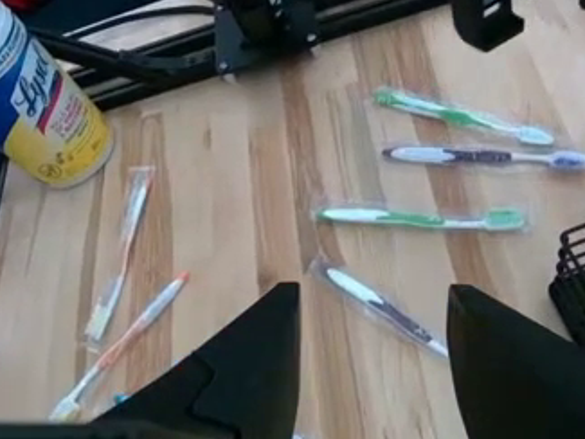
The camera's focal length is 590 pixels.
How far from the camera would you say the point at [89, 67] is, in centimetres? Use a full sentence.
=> Measured from the camera, the point at [89, 67] is 67.7 centimetres away.
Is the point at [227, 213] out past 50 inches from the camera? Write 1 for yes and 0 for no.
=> 0
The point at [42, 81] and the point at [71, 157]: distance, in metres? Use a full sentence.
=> The segment joining the point at [42, 81] and the point at [71, 157] has a length of 0.091 metres.
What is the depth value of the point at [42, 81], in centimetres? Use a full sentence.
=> The point at [42, 81] appears at a camera distance of 59.4 centimetres.
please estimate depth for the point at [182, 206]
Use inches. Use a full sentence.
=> Measured from the camera, the point at [182, 206] is 24.5 inches away.
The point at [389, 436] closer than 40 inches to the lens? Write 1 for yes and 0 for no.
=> 1
